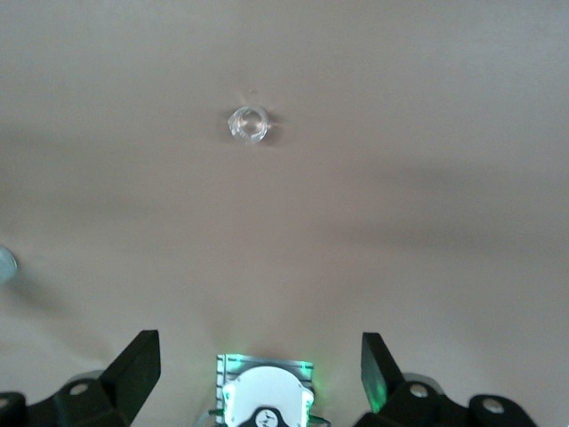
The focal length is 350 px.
the cup at (247, 124) z-depth (centimetres): 52
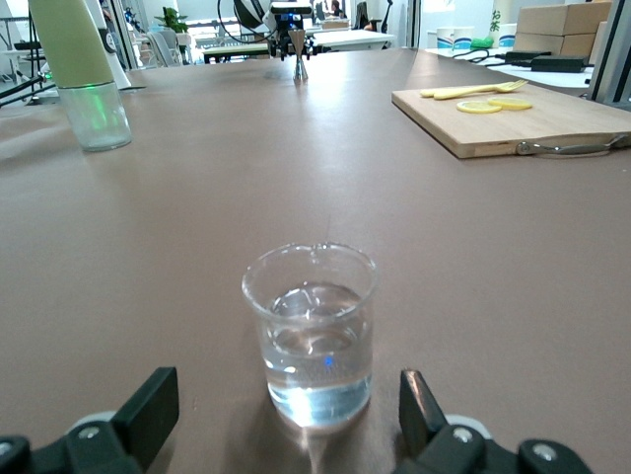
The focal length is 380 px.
point (522, 165) z-depth (centimetres): 38
